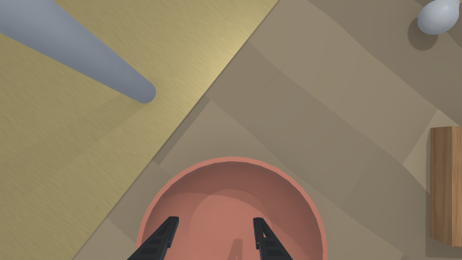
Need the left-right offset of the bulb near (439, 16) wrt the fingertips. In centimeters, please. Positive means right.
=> 16.7
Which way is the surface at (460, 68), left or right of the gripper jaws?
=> right
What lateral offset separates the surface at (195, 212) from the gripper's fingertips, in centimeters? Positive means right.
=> -1.8
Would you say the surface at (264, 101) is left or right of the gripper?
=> right
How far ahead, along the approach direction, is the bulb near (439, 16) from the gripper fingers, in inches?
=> 2.5
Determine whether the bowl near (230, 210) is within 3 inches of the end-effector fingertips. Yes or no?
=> Yes.
